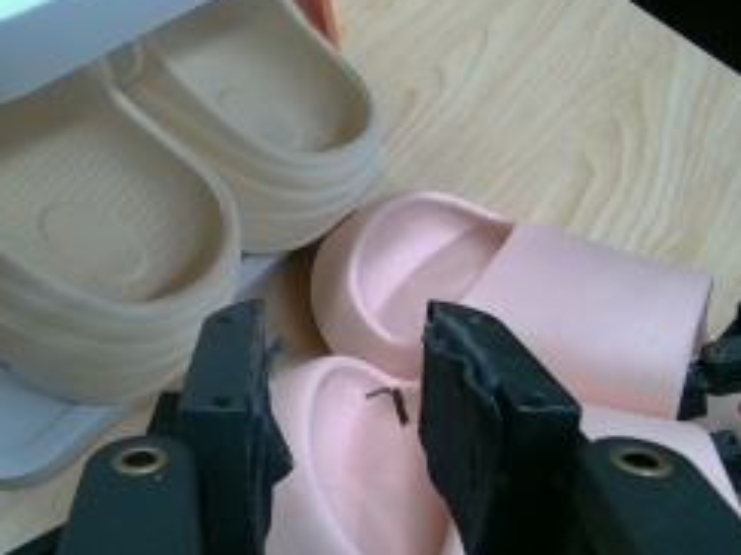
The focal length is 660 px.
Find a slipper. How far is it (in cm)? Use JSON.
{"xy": [602, 309], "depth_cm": 23.9}
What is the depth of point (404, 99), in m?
0.369
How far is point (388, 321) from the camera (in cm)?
25.3
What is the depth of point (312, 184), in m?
0.245
